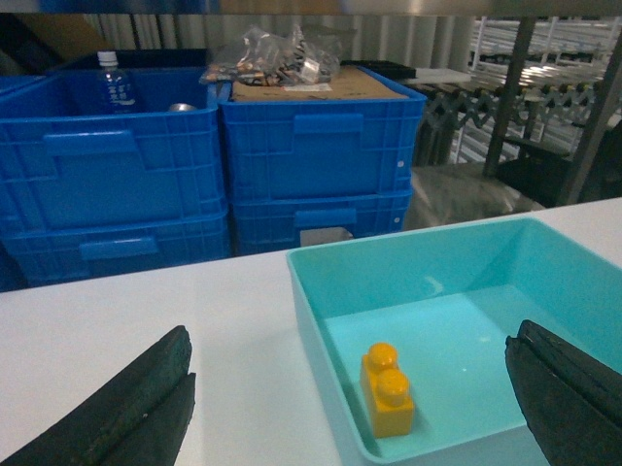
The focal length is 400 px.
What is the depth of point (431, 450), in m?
0.222
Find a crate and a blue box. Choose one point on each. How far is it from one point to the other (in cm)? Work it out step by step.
Crate: at (327, 148), depth ≈ 61.8 cm
Blue box: at (268, 227), depth ≈ 66.9 cm
Difference in the image plane ≈ 15.8 cm
Depth difference = 66.9 - 61.8 = 5.1 cm
Straight-line distance = sqrt(difference in the image plane^2 + depth difference^2) = sqrt(15.8^2 + 5.1^2) = 16.6 cm
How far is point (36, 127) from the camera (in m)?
0.478
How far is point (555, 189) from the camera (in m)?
1.316
